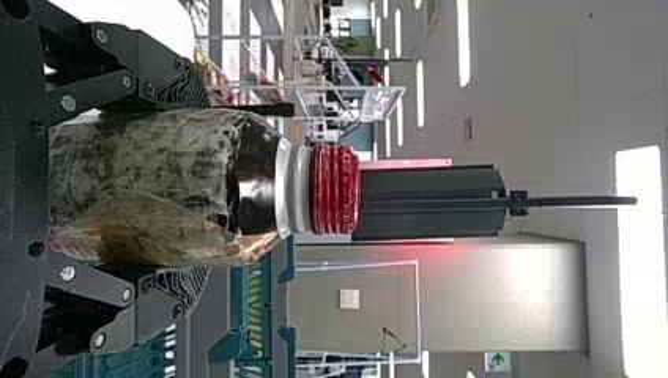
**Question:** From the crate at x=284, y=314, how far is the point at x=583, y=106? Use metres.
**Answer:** 2.632 metres.

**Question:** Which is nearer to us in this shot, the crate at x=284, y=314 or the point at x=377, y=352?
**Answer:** The crate at x=284, y=314.

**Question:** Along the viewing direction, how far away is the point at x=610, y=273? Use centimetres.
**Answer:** 202.9 centimetres.

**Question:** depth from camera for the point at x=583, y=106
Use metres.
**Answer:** 2.331 metres.

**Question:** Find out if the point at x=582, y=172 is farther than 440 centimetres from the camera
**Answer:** No.

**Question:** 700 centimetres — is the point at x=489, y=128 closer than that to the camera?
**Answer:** Yes.

